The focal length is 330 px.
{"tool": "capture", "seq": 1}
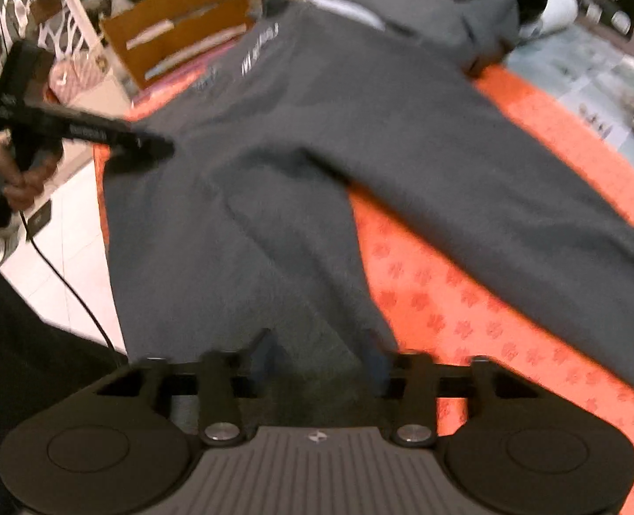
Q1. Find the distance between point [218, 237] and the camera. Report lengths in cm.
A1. 23.4 centimetres.

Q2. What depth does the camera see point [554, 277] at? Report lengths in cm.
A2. 18.6 centimetres.

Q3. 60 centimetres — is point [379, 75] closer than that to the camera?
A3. Yep.

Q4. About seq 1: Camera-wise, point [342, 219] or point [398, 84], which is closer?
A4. Point [342, 219].

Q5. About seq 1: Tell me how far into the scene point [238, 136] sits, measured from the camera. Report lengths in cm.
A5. 28.4 centimetres.

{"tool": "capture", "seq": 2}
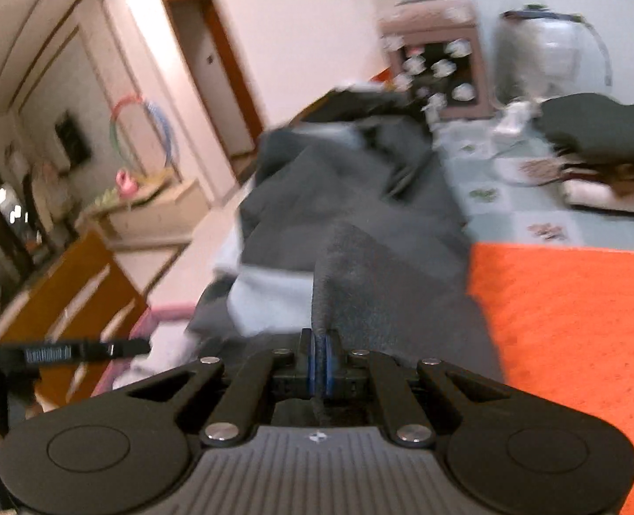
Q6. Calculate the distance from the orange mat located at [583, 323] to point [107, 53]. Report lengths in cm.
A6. 346.3 centimetres.

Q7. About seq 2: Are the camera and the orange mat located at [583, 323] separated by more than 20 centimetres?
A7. Yep.

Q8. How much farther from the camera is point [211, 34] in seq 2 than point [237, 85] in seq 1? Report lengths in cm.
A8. 273.2 centimetres.

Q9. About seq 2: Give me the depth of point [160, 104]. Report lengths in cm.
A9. 239.7 centimetres.

